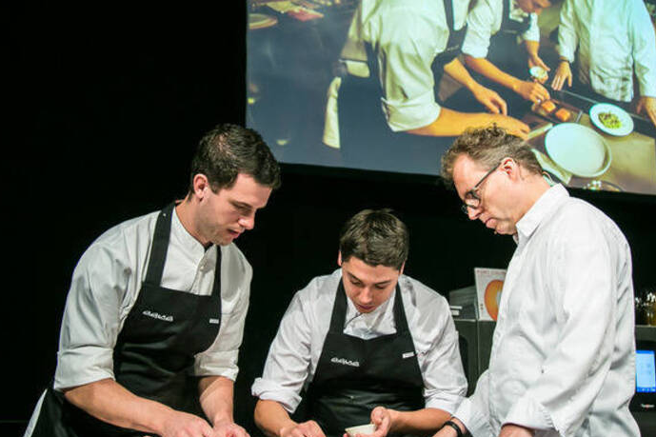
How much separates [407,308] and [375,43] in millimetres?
1310

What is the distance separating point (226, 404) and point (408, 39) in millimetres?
1977

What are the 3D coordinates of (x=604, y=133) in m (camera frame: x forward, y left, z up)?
(3.92, -1.28, 0.39)

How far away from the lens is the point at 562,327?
1854 mm

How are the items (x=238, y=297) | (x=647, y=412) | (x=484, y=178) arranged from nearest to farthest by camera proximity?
(x=484, y=178), (x=238, y=297), (x=647, y=412)

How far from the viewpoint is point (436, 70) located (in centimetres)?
378

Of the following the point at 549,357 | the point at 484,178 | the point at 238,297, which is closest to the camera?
the point at 549,357

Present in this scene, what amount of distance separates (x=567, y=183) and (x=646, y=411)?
3.39 feet

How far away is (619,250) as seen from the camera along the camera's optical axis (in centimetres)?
193

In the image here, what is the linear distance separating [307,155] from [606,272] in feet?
6.24

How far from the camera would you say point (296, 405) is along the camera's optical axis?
9.28 feet

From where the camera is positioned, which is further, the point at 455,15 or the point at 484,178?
the point at 455,15

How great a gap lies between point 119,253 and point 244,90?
1.43 metres

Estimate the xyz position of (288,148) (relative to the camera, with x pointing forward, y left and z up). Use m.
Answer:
(3.52, 0.16, 0.28)

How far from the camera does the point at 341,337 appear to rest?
290cm

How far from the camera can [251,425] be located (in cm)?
339

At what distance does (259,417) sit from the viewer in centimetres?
278

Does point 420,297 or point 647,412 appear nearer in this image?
point 420,297

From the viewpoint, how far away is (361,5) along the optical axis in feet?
12.3

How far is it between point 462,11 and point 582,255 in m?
2.30

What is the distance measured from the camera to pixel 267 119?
351cm

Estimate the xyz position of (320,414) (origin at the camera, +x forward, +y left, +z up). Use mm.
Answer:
(2940, 25, -667)

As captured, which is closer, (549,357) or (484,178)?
(549,357)
